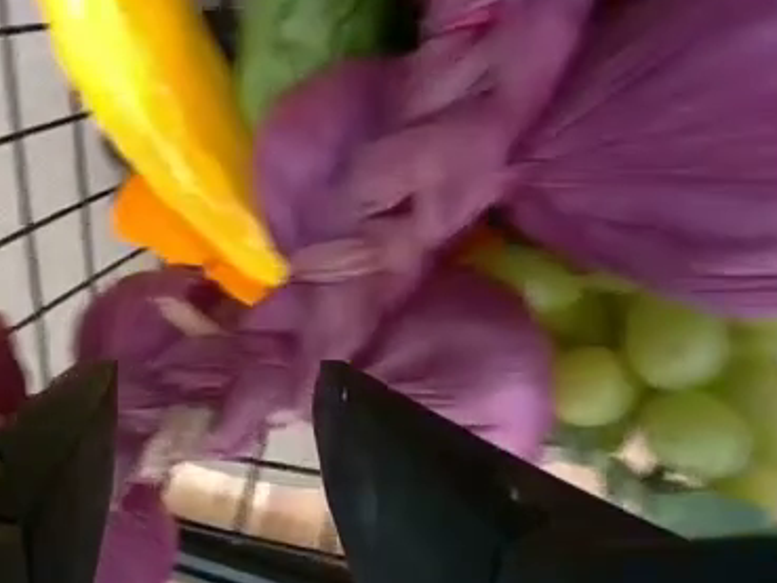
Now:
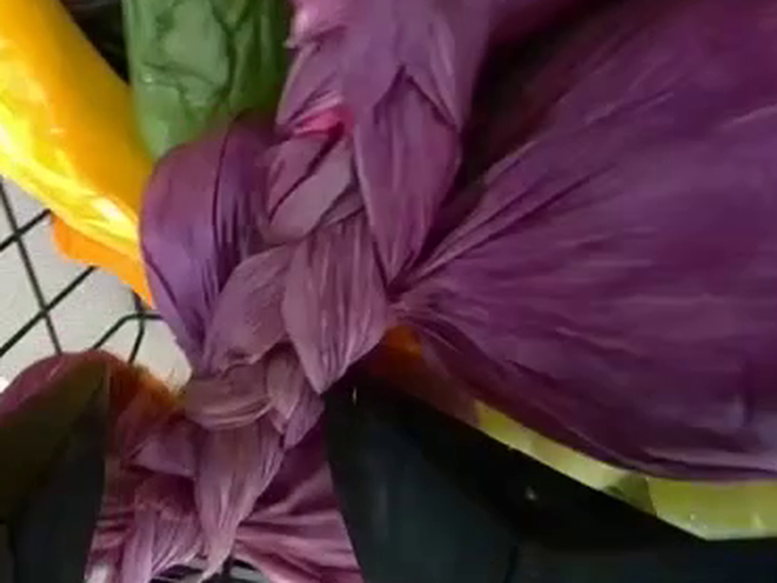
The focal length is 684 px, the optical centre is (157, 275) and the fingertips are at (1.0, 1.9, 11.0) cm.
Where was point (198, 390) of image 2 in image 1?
[315, 250]
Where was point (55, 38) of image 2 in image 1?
[191, 26]
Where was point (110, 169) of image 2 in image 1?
[213, 135]
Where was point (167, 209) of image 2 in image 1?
[292, 122]
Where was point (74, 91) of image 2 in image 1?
[199, 71]
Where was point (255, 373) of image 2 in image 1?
[381, 227]
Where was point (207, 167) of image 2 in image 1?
[335, 88]
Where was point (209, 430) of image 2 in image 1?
[322, 283]
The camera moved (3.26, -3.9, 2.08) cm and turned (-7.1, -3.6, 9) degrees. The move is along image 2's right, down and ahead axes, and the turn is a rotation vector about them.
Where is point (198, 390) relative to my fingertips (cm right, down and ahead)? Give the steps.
In image 1: (315, 250)
Lens distortion: small
Corrected for the turn = (315, 250) rotated by (7.1, 3.6, -9) degrees = (351, 135)
Parallax in y = 135 − 390 = -255 px
Pixels from centre = 135 − 275 = -140 px
Depth = (focal length × move down − pixels from centre × move ahead) ÷ parallax = (684 × (-3.9) − (-140) × 2.08) ÷ (-255) = (-2667.6 − (-291.2)) ÷ (-255) = -2376.4 ÷ (-255) = 9.3 cm
Right of the camera = (x − centre x) × depth ÷ focal length = (198 − 157) × 9.3 ÷ 684 = 0.6 cm
Down from the camera = (y − centre y) × depth ÷ focal length = (390 − 275) × 9.3 ÷ 684 = 1.6 cm
From the fingertips = (right, down, depth) − fingertips = (0.6, 1.6, 9.3) − (1.0, 1.9, 11.0) = (-0.4, -0.3, -1.7) cm
Is that point where the fingertips would close? yes
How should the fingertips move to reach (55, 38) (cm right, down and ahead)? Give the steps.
In image 1: (191, 26)
Lens distortion: small
Corrected for the turn = (191, 26) rotated by (7.1, 3.6, -9) degrees = (189, -82)
Parallax in x = 189 − 55 = 134 px
Pixels from centre = 189 − 157 = 32 px
Depth = (focal length × move right − pixels from centre × move ahead) ÷ parallax = (684 × 3.26 − 32 × 2.08) ÷ 134 = (2229.84 − 66.56) ÷ 134 = 2163.28 ÷ 134 = 16.1 cm
Right of the camera = (x − centre x) × depth ÷ focal length = (55 − 157) × 16.1 ÷ 684 = -2.4 cm
Down from the camera = (y − centre y) × depth ÷ focal length = (38 − 275) × 16.1 ÷ 684 = -5.6 cm
From the fingertips = (right, down, depth) − fingertips = (-2.4, -5.6, 16.1) − (1.0, 1.9, 11.0) = (-3.4, -7.5, 5.1) cm
Is that point where the fingertips would close? no
